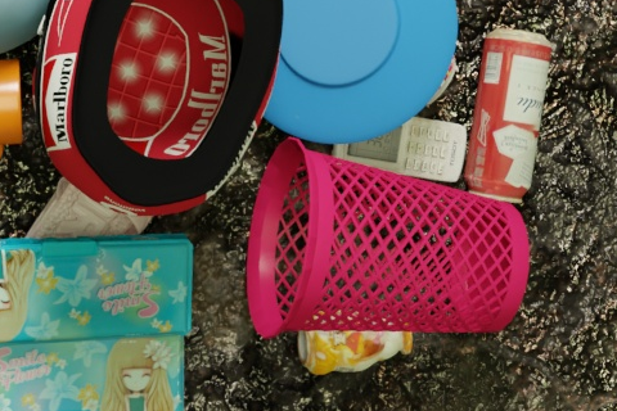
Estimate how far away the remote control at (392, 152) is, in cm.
118.3
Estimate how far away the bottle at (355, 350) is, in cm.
116.0
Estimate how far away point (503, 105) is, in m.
1.150
